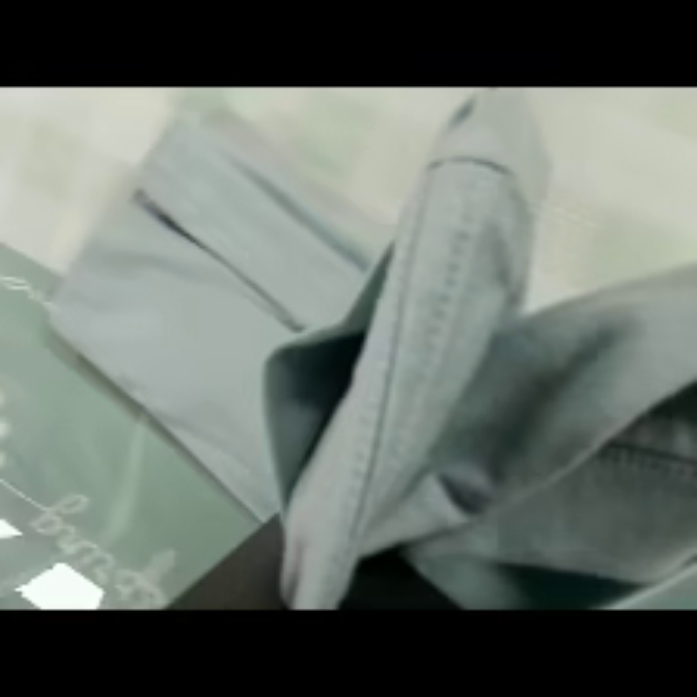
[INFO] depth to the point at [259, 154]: 387 mm
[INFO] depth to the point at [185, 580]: 409 mm
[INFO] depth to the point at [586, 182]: 332 mm
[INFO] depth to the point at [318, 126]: 376 mm
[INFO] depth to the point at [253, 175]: 390 mm
